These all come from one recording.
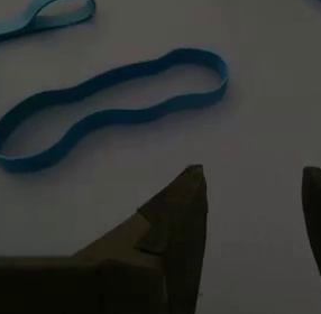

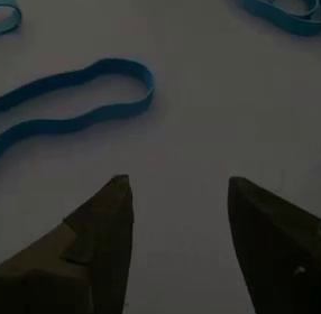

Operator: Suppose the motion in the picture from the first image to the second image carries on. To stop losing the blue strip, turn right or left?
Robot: Left.
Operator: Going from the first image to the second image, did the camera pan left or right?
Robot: Right.
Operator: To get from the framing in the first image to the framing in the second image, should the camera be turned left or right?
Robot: Right.
